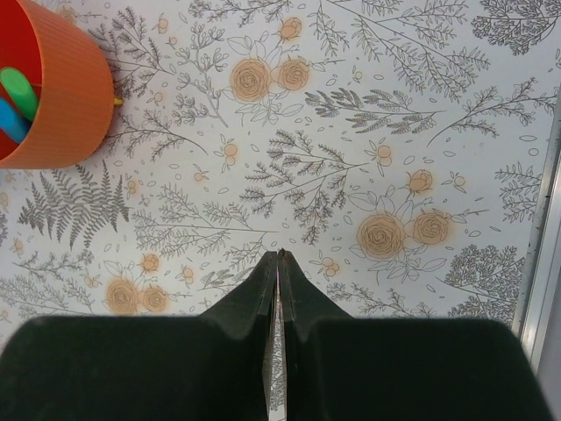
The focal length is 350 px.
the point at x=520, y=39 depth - 25.5 centimeters
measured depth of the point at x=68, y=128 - 29.1 centimeters
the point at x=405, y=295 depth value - 29.5 centimeters
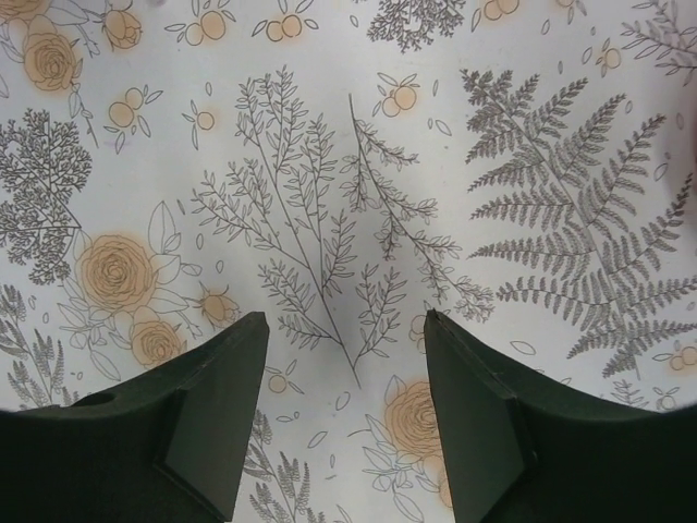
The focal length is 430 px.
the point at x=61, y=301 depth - 21.8 centimeters
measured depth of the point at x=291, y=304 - 20.9 centimeters
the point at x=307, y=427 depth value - 21.6 centimeters
